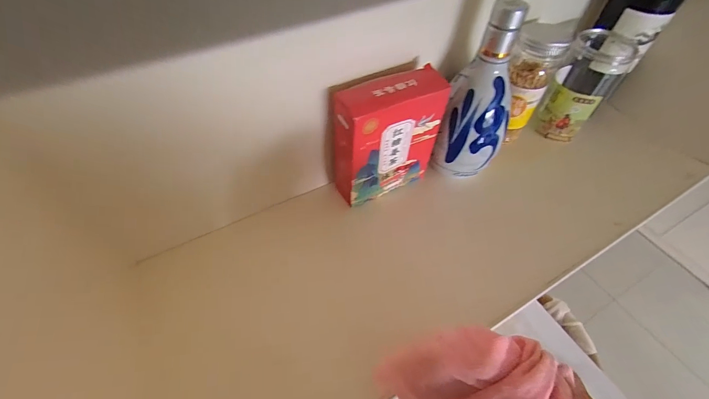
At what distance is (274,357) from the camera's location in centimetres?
41.0

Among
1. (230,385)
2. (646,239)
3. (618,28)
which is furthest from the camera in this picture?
(646,239)

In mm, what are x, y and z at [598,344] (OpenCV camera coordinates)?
(1498, 887, 2049)

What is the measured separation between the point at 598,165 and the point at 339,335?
0.60m

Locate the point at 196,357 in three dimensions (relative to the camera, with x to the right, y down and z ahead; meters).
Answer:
(-0.172, 0.172, 0.364)

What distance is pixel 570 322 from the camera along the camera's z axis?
1.02 m

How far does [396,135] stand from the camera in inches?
13.66

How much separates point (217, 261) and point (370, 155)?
22.5 cm

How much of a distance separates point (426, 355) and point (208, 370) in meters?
0.27

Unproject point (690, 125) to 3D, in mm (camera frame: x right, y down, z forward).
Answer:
(506, -112, 503)

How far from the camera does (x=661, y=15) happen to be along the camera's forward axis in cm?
40.1

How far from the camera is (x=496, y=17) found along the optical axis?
1.018ft

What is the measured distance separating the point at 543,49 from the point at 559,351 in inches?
35.09

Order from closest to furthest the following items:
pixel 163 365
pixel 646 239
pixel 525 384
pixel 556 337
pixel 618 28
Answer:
pixel 525 384 < pixel 163 365 < pixel 618 28 < pixel 556 337 < pixel 646 239

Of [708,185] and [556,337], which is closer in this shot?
[556,337]

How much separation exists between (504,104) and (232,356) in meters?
0.42

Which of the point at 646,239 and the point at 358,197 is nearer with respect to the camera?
the point at 358,197

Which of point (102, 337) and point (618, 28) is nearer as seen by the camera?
point (102, 337)

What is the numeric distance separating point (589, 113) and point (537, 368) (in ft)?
1.27

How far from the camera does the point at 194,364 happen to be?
1.182 ft

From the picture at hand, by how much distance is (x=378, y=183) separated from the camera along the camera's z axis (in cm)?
39.4

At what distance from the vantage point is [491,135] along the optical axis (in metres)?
0.39

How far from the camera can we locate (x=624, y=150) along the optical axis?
0.61m
